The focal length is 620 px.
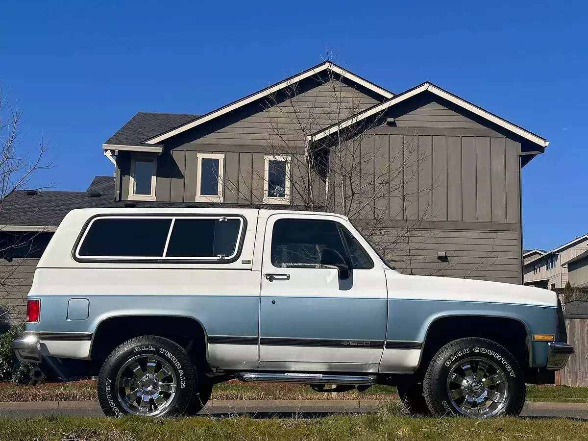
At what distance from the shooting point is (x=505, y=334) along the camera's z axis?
6.58 metres

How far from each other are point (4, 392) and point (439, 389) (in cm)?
825

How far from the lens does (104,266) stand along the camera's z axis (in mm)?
6234

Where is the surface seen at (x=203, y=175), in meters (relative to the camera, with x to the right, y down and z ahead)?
(-2.84, -1.42, 19.44)

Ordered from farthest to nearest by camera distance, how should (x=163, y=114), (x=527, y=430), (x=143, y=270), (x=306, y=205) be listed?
(x=163, y=114)
(x=306, y=205)
(x=143, y=270)
(x=527, y=430)

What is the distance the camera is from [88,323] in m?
6.07

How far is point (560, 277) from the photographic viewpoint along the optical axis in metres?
54.4

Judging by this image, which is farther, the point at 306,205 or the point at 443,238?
the point at 443,238

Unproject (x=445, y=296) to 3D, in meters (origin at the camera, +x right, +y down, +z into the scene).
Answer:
(1.51, 0.76, 6.20)

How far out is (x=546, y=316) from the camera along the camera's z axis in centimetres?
627

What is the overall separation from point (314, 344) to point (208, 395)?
5.48 ft

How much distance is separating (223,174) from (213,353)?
1320 cm

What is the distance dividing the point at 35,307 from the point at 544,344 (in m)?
5.05

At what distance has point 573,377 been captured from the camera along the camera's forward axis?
15.6m

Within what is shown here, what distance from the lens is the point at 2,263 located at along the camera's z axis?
1808 cm

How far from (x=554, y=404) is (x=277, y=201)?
908cm

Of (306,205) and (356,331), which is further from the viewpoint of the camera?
(306,205)

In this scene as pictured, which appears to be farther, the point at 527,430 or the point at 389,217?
the point at 389,217

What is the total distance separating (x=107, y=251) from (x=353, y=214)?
9305 millimetres

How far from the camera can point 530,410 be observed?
1009 centimetres

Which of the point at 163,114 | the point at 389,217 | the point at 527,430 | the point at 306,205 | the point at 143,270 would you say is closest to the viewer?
the point at 527,430

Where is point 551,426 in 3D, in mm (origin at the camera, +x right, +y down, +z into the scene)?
(2312, 1845, 5586)

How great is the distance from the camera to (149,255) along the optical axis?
6.34m
